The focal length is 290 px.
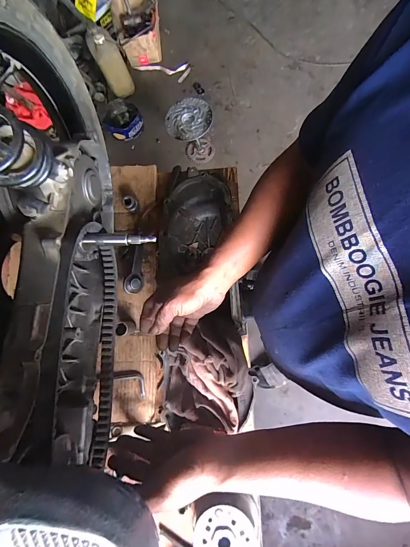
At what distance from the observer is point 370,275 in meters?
0.224

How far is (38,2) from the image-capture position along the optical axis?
4.370 ft

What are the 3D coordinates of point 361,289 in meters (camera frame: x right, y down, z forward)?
(0.131, 0.013, 0.236)

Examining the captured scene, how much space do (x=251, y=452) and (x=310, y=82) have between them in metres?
1.785

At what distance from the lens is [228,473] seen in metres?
0.321

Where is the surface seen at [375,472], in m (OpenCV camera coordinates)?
(0.182, 0.211, 0.307)

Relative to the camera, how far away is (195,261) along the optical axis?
61.9 centimetres

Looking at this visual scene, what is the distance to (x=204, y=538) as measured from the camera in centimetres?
50.2

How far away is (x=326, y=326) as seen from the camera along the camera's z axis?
284 mm

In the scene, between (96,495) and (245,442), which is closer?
(96,495)

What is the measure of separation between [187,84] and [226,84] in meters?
0.219

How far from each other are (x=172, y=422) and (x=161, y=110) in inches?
63.39

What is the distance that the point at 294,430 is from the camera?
0.368m

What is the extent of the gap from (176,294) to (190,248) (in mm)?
242

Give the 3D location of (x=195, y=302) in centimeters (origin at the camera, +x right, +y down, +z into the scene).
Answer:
(-1.3, 4.1, 41.3)

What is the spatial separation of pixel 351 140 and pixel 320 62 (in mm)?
1784

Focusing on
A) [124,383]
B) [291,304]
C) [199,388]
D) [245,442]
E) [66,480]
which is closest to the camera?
[66,480]

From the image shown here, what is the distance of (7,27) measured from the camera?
0.332 metres

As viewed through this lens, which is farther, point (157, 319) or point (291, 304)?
point (157, 319)

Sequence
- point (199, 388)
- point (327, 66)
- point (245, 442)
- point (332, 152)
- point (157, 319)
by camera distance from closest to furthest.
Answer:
1. point (332, 152)
2. point (245, 442)
3. point (157, 319)
4. point (199, 388)
5. point (327, 66)

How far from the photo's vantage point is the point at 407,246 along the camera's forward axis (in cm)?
19.0

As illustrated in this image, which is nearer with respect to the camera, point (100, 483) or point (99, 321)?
point (100, 483)
